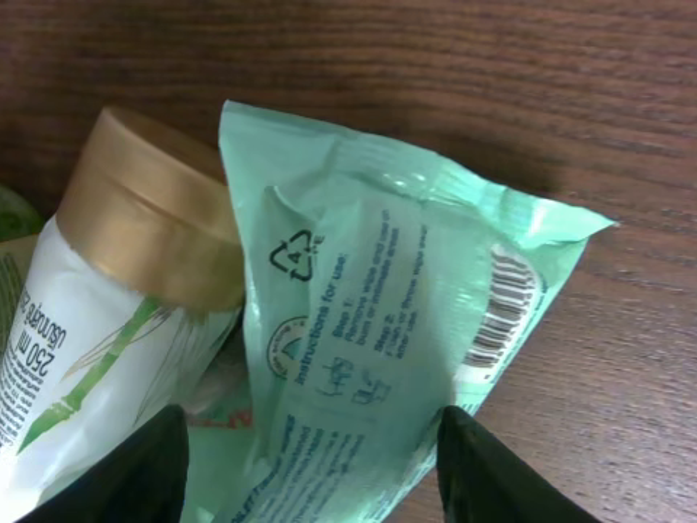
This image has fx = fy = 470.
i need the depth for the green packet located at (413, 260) I'd say 82 millimeters.
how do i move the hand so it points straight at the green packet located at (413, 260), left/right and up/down 19 millimeters right and 37 millimeters up, then it's aligned.
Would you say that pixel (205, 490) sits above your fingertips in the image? No.
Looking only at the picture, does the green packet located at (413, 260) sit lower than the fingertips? No.
